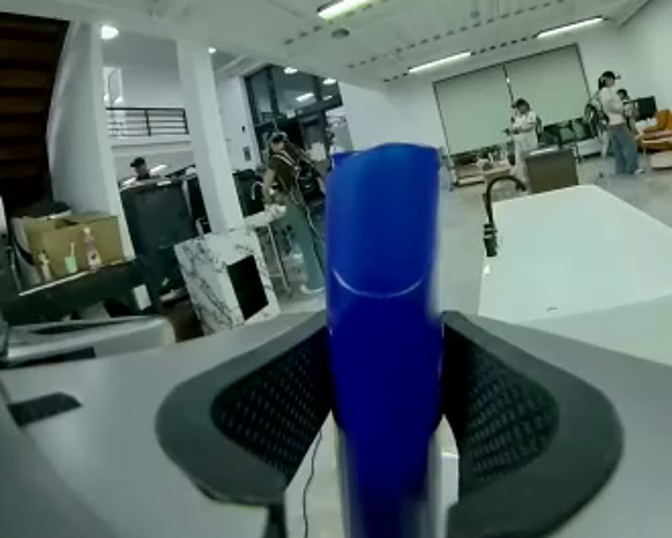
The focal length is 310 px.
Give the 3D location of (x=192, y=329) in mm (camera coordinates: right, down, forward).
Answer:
(-1160, 523, 2566)

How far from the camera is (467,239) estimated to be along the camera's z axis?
123.71 inches

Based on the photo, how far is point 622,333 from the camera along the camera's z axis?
2.077 ft

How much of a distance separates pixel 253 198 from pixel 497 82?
4513mm

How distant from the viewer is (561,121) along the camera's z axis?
3.999 m

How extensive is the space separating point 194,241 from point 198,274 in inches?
10.13

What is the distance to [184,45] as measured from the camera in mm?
2362

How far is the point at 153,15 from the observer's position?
196.3 centimetres

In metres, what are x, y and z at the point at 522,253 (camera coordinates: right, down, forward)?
(0.736, -0.025, 1.112)

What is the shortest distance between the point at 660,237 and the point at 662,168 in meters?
4.173

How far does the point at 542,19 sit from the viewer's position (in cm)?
314.5

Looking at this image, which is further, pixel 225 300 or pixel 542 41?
pixel 542 41

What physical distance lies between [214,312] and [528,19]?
19.436ft

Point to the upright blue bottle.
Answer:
[383, 367]

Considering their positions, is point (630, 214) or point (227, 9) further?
point (227, 9)

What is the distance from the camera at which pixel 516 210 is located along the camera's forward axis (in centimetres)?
164.5

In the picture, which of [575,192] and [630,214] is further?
[575,192]

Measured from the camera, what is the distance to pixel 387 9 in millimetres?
2668
